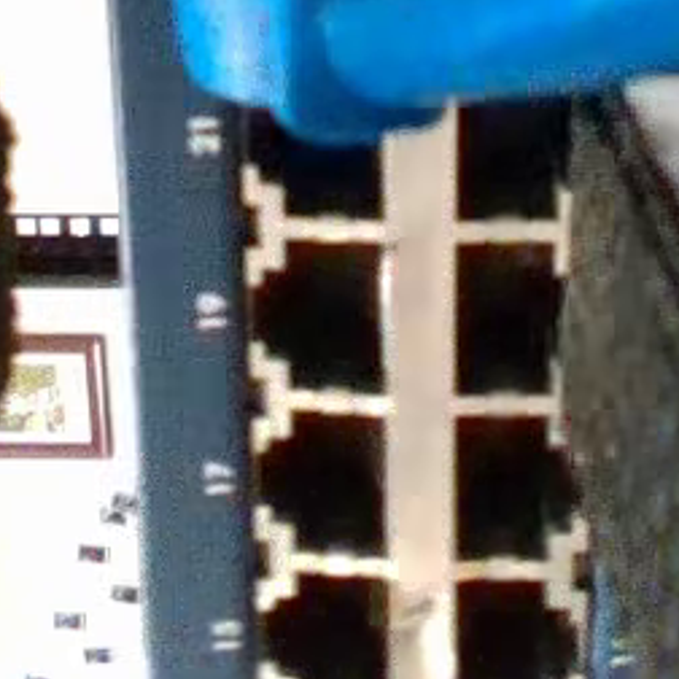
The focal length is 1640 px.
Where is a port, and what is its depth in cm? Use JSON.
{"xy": [507, 281], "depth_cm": 12.3}
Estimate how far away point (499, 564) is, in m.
0.126
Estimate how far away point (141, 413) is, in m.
0.125
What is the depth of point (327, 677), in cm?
13.2
